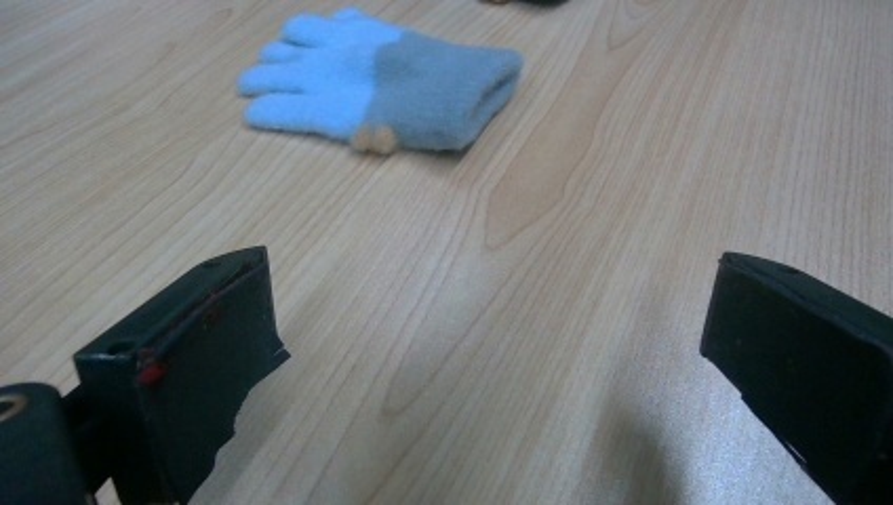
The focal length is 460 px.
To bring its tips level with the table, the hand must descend 2.0 centimeters.
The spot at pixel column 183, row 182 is 0.0 centimeters above the table.
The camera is 11.5 centimeters above the table.
